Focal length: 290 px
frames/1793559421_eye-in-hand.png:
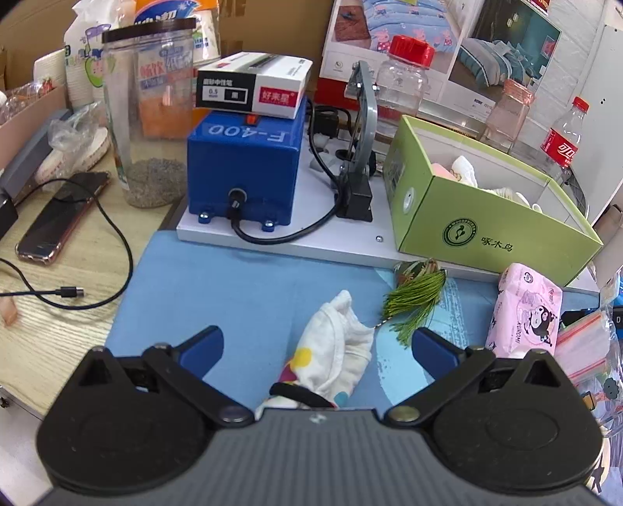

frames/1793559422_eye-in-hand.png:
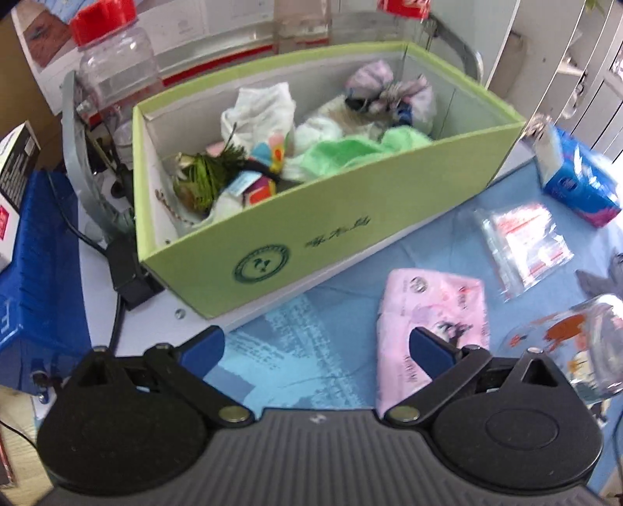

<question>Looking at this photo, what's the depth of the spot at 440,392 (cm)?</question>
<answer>It's roughly 6.7 centimeters from the lens.</answer>
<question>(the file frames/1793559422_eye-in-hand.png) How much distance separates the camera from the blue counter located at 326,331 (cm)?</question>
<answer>About 20.4 centimeters from the camera.</answer>
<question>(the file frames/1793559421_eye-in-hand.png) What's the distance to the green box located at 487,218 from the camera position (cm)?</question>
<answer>Somewhere near 23.9 centimeters.</answer>
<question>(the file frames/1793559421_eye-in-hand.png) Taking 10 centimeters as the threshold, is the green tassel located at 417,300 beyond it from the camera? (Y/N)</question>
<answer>Y</answer>
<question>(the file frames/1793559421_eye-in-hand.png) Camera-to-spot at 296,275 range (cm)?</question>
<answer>Looks like 25.5 centimeters.</answer>
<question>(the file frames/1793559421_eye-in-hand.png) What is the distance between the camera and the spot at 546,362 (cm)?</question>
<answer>Its depth is about 6.9 centimeters.</answer>
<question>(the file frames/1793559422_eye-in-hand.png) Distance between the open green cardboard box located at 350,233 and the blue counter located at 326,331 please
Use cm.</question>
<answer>7.1 centimeters</answer>
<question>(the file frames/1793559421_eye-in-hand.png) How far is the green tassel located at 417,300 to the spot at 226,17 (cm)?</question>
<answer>My estimate is 47.0 centimeters.</answer>
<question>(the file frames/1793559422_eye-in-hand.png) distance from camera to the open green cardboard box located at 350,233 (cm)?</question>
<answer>I'd say 18.7 centimeters.</answer>
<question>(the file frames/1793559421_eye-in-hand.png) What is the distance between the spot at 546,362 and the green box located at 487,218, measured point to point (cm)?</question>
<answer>Best guess: 20.2 centimeters.</answer>
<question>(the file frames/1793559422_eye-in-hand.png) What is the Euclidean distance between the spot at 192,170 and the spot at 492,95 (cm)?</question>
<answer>26.1 centimeters</answer>
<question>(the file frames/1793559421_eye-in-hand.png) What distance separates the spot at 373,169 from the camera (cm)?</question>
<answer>It's 35.2 centimeters away.</answer>
